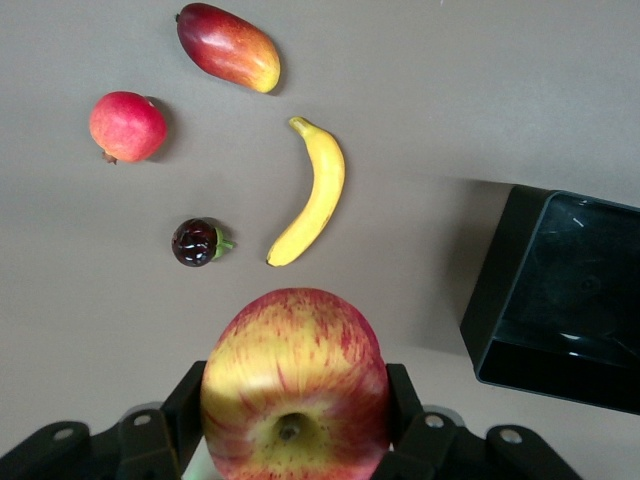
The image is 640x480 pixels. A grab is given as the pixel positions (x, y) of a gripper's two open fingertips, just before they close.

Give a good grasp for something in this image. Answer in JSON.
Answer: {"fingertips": [[298, 195], [345, 204]]}

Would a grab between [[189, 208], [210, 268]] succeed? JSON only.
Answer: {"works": true}

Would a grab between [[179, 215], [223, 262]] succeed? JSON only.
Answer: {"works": true}

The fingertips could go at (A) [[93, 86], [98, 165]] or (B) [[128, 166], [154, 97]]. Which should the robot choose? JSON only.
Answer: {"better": "B", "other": "slips"}

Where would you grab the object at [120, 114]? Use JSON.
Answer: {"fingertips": [[123, 86], [137, 166]]}

